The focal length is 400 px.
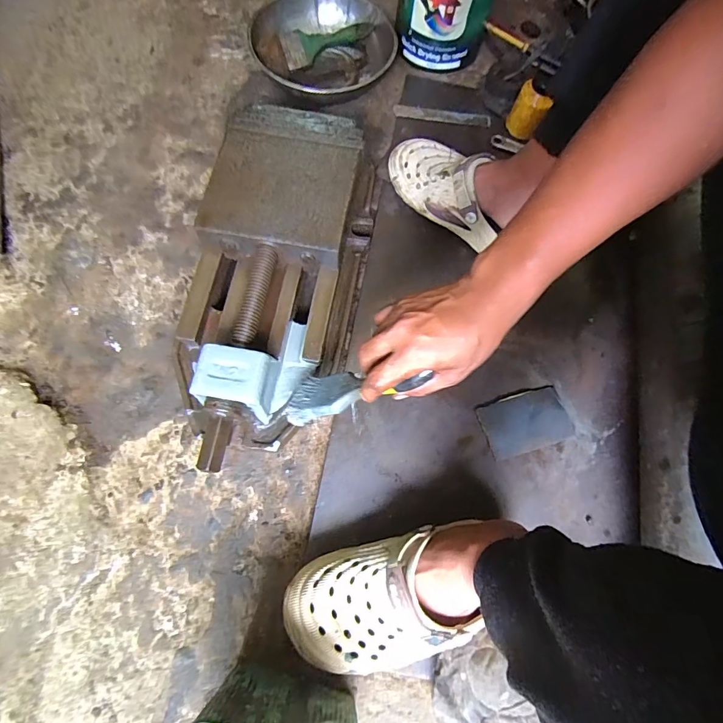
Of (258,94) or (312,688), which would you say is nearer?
(312,688)

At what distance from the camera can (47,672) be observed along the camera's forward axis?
1.450 ft

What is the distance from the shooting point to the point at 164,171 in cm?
66.8

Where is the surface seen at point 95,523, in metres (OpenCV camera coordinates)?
(-0.324, 0.198, 0.488)

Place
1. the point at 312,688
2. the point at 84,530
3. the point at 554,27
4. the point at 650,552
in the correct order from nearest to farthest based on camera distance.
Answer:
the point at 650,552 < the point at 312,688 < the point at 84,530 < the point at 554,27

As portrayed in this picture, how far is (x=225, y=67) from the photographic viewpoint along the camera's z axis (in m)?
0.743

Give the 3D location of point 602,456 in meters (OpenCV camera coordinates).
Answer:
(0.320, 0.126, 0.531)

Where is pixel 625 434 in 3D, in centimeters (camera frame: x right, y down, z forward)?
(35.7, 9.8, 54.2)

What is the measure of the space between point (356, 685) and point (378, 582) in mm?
146

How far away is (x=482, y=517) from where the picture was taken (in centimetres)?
50.0

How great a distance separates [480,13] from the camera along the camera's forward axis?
0.661 m

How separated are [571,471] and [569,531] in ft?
0.244

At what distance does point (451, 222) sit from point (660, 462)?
40.4 cm

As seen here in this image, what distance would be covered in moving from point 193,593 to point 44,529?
0.193 metres

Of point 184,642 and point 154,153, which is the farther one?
point 154,153

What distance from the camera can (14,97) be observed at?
2.332 feet

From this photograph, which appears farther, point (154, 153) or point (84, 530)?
point (154, 153)

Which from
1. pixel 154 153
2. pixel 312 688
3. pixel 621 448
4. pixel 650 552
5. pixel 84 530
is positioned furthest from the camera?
pixel 154 153

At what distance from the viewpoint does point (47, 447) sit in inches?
19.60

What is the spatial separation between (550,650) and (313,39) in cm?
91.6

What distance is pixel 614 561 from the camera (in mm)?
228

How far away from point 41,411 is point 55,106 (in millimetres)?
563

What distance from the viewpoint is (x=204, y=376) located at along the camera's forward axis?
1.391 feet
